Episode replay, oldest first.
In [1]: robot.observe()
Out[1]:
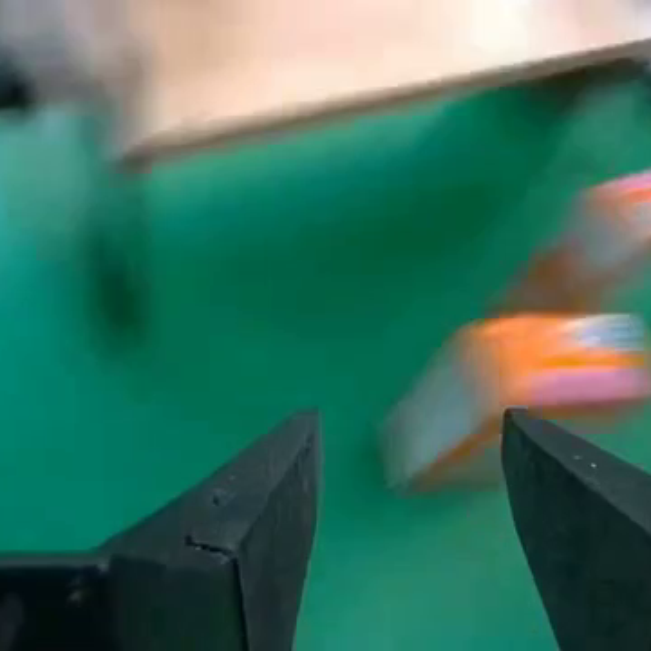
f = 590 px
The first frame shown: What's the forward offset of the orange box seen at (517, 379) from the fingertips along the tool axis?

11.1 cm

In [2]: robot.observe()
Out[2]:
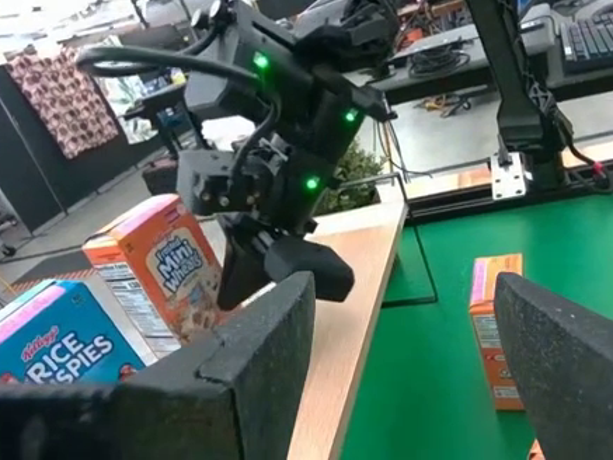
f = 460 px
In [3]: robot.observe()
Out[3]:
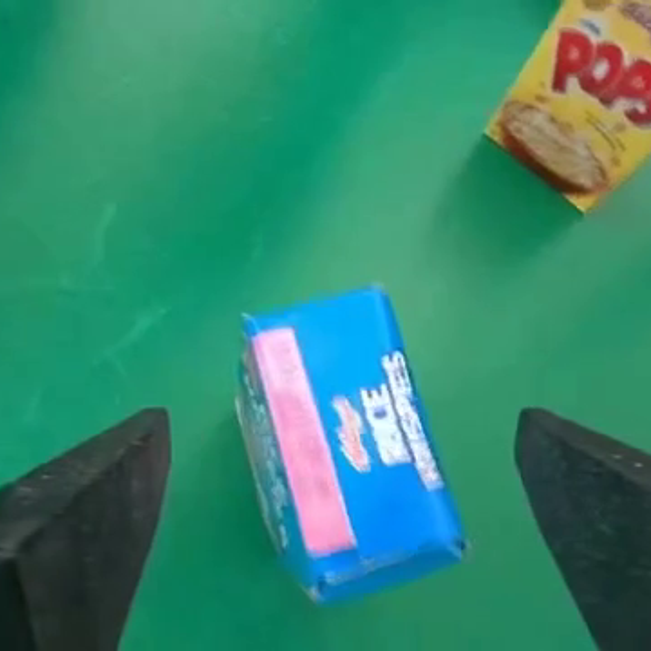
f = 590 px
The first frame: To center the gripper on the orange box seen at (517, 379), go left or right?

right

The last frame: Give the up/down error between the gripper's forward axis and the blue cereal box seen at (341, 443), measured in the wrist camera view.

down: 1.7 cm

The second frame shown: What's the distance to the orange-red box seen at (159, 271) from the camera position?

35.4 cm

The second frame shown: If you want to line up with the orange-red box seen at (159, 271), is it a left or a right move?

left

